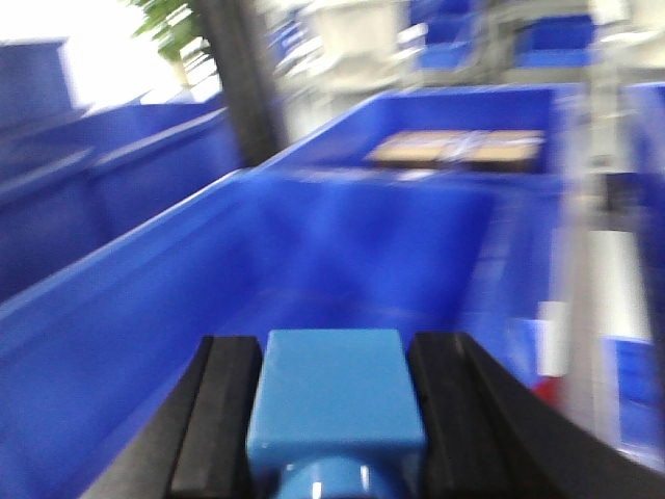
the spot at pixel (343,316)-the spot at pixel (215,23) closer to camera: The spot at pixel (343,316).
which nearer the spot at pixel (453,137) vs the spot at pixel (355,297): The spot at pixel (355,297).
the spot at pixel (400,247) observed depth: 56.2 cm.
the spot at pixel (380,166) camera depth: 88.3 cm.
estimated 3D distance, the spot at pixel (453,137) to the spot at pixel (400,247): 41.0 cm.
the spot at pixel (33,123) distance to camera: 107.3 cm.
